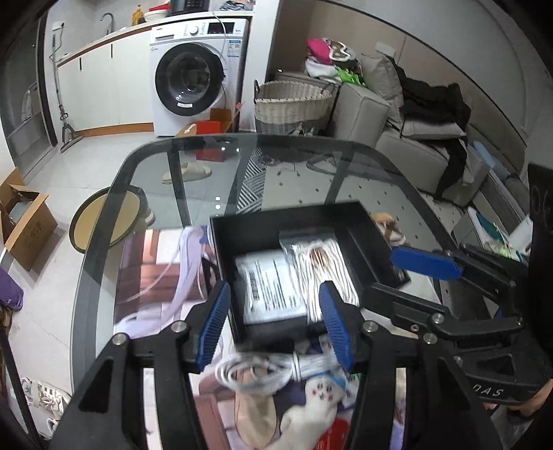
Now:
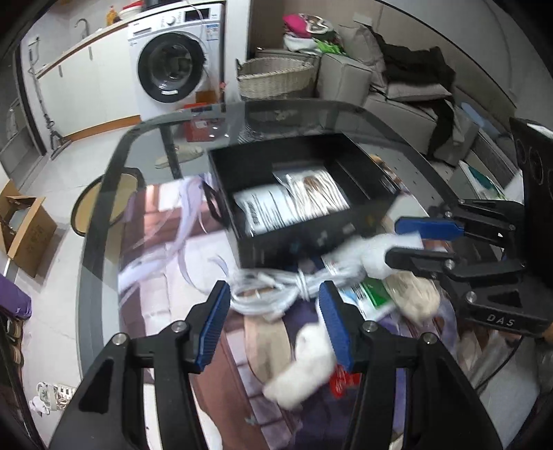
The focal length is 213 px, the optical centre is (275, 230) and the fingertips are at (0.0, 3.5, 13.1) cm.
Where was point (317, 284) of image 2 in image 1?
[311, 368]
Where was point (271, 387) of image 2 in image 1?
out of view
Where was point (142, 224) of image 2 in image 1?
[138, 275]
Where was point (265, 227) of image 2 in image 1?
[265, 304]
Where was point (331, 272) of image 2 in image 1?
[327, 355]
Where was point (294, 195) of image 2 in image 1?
[299, 269]
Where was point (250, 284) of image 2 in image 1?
[244, 364]
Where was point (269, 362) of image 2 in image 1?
[257, 435]
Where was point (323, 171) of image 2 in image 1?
[332, 242]
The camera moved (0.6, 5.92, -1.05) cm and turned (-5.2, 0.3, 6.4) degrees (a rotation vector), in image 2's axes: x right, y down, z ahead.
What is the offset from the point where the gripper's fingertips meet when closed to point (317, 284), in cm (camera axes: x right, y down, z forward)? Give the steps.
Same point in image 1: (311, 368)
Lens distortion: too large to triangulate
Depth by eye ≈ 17.5 cm
Right of the camera ≈ 3.6 cm
Down from the camera ≈ 4.5 cm
From the fingertips = (right, down, depth) − fingertips = (3.6, 4.5, 17.5) − (0.0, 3.5, 13.1) = (3.6, 1.0, 4.4) cm
Is that point where the fingertips would close? no
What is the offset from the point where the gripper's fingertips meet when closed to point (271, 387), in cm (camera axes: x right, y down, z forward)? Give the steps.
Same point in image 1: out of view, so can't triangulate
Depth by eye ≈ 11.6 cm
Right of the camera ≈ -0.2 cm
Down from the camera ≈ 10.6 cm
From the fingertips = (right, down, depth) − fingertips = (-0.2, 10.6, 11.6) − (0.0, 3.5, 13.1) = (-0.2, 7.1, -1.5) cm
Is that point where the fingertips would close? no
